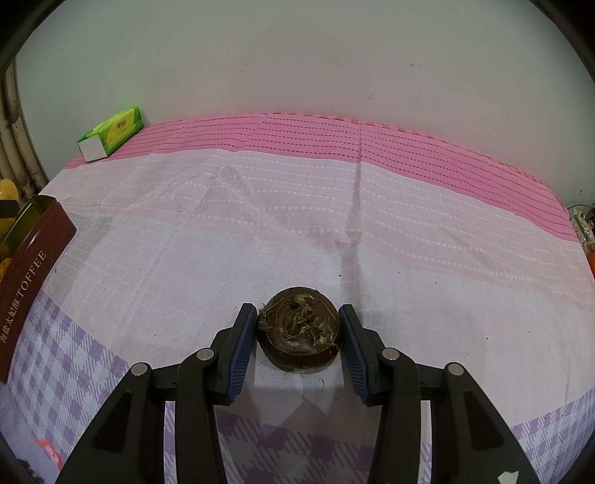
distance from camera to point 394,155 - 25.4 centimetres
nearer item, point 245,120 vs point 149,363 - point 149,363
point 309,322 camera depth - 10.0 centimetres
